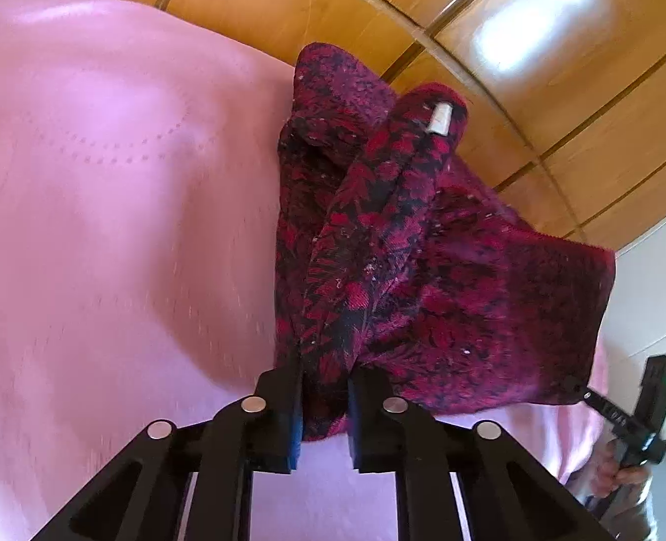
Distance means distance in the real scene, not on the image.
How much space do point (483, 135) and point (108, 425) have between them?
0.671 meters

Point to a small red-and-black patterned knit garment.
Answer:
(424, 288)

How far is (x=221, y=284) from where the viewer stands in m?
0.134

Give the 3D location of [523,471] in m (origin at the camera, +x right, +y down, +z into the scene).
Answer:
(0.044, 0.046, 0.049)

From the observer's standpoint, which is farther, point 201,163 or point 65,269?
point 201,163

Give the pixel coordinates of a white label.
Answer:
(441,121)

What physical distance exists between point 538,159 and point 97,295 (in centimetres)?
76.8

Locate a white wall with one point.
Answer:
(662,278)

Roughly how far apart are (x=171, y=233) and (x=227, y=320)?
0.162ft

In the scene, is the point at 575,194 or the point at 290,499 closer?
the point at 290,499

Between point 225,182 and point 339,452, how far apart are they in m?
0.154

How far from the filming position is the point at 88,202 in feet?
0.351

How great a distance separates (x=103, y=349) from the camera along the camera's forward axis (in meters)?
0.090

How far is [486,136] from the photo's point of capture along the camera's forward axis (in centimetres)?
51.9

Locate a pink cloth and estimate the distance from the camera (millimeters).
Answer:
(77, 189), 105 millimeters

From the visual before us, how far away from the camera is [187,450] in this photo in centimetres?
6.1

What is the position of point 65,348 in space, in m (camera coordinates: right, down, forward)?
(-0.101, 0.029, 0.080)

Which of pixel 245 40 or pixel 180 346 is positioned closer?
pixel 180 346

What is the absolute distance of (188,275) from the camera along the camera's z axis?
12.6 centimetres

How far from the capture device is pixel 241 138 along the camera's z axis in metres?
0.189

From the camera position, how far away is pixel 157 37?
0.197 m
